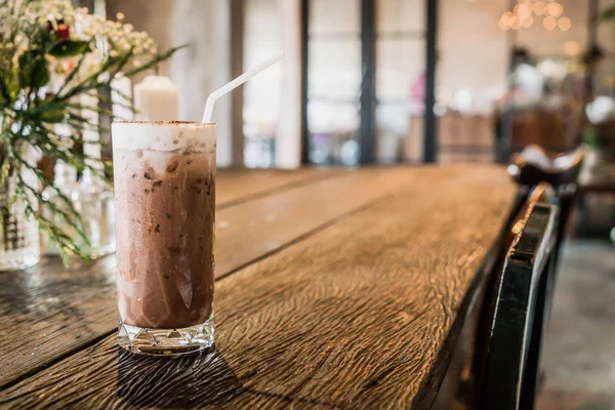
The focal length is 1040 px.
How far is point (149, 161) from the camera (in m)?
0.661
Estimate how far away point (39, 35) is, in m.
0.795
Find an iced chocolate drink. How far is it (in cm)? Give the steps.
Pixel: (165, 235)
Edge pixels: (163, 122), (165, 354)
Size in the image = sqrt((165 - 163)^2 + (354 - 122)^2) = 232 px
True size ≈ 14.8 cm
Depth = focal length * true size / size in the image = 1040 * 14.8 / 232 = 66.3 cm
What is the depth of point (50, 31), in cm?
79.8
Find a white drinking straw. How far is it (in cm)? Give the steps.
Pixel: (237, 84)
Edge pixels: (202, 120), (283, 53)
Size in the image = sqrt((283 - 202)^2 + (120 - 53)^2) = 105 px
True size ≈ 6.8 cm
Depth = focal length * true size / size in the image = 1040 * 6.8 / 105 = 67.4 cm
